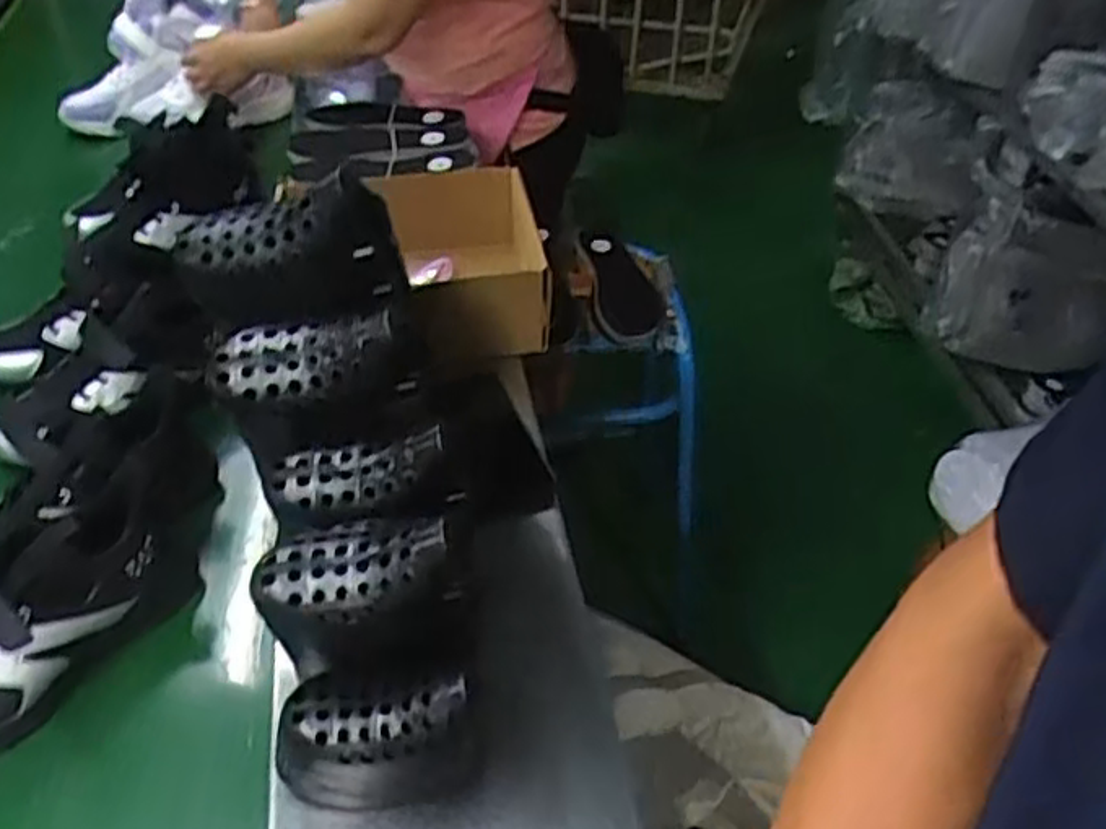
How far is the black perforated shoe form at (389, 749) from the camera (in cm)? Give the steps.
Opposite edges: (276, 740), (477, 741)
Actual span ≈ 12.9 cm
Span in pixels = √((477 - 276)² + (741 - 740)²) = 201 px
Focal length ≈ 950 px
Distance = focal length · actual span / span in pixels = 950 · 12.9 / 201 = 61.0 cm
